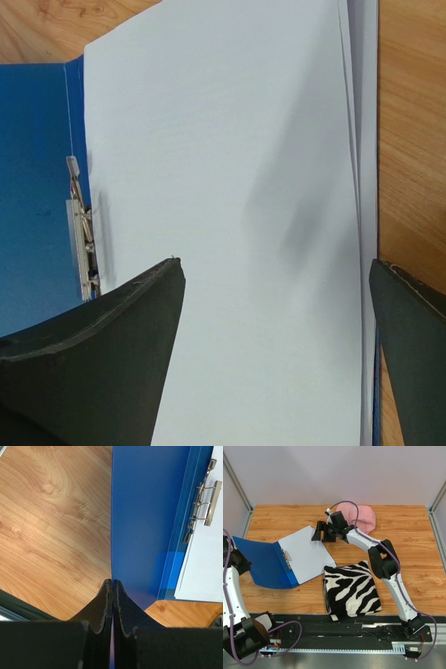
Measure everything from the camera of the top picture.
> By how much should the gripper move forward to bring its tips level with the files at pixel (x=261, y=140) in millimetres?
Around 63 millimetres.
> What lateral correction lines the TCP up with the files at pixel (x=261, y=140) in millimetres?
Left by 8 millimetres.
